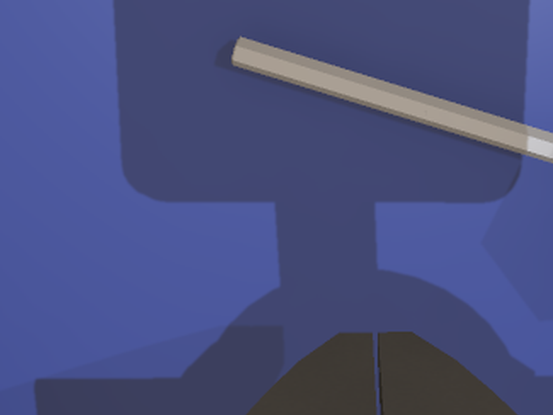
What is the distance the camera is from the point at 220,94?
153 millimetres

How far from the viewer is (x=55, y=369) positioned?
0.175m

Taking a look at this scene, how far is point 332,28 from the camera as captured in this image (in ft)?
0.484

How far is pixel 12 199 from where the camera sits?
164 mm

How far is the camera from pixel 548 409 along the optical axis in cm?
16.7

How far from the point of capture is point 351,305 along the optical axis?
16.4 centimetres

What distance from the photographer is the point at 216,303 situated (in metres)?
0.167

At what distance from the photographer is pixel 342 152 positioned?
155 mm
